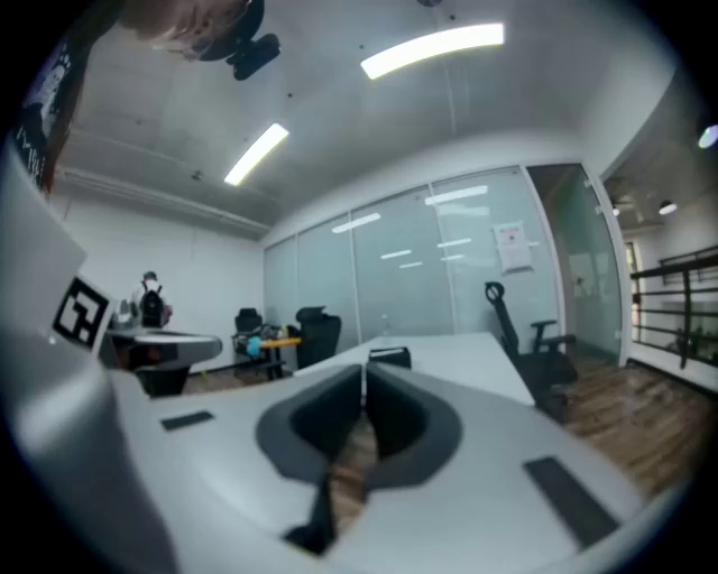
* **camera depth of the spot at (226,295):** 2.7 metres
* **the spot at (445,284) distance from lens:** 1.6 metres
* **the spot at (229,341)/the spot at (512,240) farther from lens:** the spot at (229,341)
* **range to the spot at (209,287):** 2.5 metres
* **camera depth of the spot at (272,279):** 3.0 metres
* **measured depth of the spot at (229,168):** 2.2 metres
